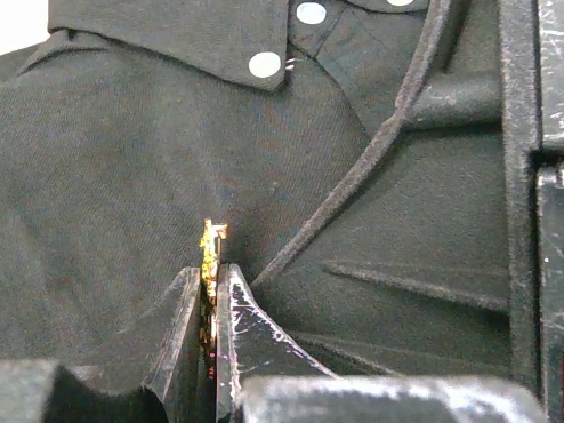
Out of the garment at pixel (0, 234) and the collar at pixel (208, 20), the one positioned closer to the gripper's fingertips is the garment.
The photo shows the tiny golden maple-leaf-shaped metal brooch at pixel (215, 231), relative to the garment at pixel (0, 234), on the right.
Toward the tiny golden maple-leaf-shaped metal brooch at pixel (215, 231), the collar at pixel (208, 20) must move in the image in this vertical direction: down.
